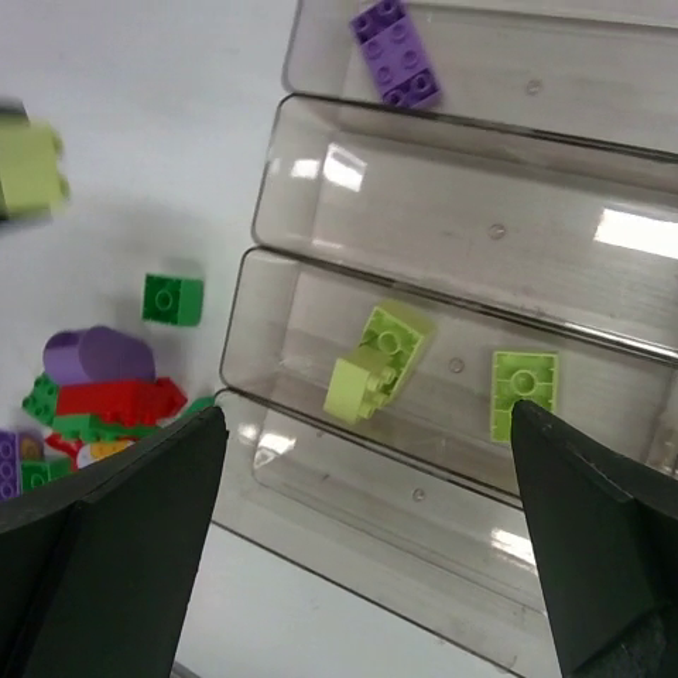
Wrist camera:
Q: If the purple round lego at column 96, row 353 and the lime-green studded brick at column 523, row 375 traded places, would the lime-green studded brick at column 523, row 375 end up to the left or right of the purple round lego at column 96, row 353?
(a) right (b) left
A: (b) left
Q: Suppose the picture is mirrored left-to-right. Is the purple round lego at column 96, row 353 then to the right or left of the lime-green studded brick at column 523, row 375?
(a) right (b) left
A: (a) right
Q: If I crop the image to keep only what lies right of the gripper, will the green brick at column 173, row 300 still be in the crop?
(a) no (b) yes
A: (a) no
